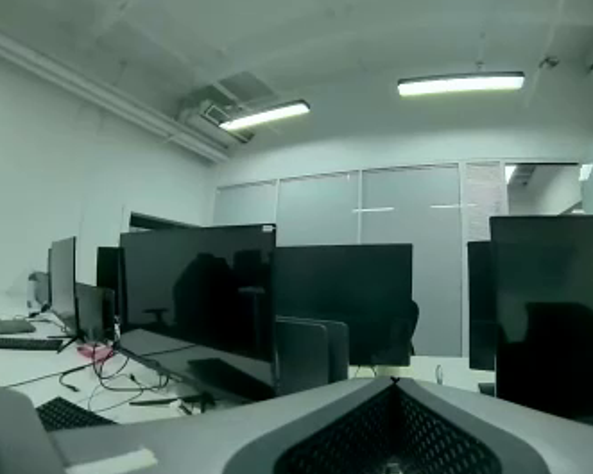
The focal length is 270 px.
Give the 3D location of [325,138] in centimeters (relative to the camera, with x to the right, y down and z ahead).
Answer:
(30.8, -122.2, 332.9)

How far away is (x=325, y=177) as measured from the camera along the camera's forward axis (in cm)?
326.9

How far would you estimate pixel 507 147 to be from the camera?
216.2 centimetres

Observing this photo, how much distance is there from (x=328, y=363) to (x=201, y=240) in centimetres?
37.4

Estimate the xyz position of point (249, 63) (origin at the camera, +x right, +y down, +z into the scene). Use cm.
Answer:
(-60.4, -184.7, 282.6)

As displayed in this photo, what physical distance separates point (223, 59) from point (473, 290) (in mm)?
3554

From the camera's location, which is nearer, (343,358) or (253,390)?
(253,390)

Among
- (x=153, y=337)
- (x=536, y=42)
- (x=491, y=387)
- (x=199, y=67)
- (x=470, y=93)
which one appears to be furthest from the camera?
(x=199, y=67)

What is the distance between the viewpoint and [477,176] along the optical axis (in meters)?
2.321

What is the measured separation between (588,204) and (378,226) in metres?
2.275

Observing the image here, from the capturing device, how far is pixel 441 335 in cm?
232.1

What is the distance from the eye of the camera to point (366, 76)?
304.2cm

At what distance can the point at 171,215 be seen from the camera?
387.4cm

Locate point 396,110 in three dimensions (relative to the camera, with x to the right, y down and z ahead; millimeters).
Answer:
(1076, -1515, 2872)

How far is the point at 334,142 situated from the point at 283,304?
2765 mm

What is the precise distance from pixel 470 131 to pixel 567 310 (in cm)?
286.0

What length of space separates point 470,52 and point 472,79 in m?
0.872

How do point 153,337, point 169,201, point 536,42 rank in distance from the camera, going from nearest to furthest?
1. point 153,337
2. point 536,42
3. point 169,201

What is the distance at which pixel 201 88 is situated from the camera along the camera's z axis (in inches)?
139.62

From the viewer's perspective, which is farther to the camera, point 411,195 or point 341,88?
point 341,88

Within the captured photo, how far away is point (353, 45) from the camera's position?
2.587 metres

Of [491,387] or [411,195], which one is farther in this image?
[411,195]

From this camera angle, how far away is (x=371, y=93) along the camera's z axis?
120.75 inches
